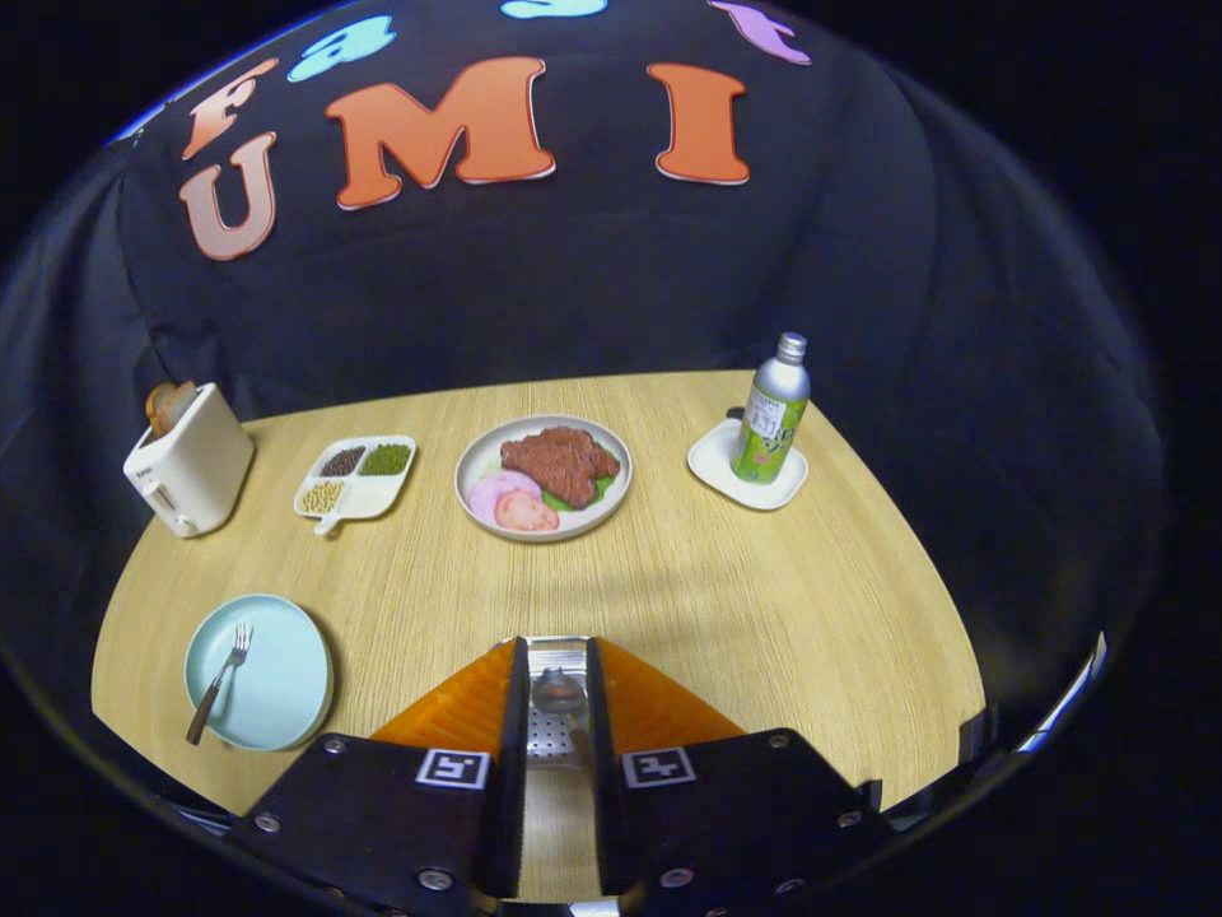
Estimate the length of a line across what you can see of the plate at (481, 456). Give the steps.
Actual size ≈ 20.9 cm
Edges: (453, 478), (630, 478)
Apparent size = 630 − 453 = 177 px
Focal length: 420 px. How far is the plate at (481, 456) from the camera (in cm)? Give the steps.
Depth = focal length × actual size ÷ apparent size = 420 × 20.9 ÷ 177 = 49.6 cm
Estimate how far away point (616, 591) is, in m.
0.373
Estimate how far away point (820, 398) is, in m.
0.740
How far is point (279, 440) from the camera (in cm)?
64.4
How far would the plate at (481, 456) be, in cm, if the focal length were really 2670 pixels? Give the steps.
Depth = focal length × actual size ÷ apparent size = 2670 × 20.9 ÷ 177 = 315.3 cm
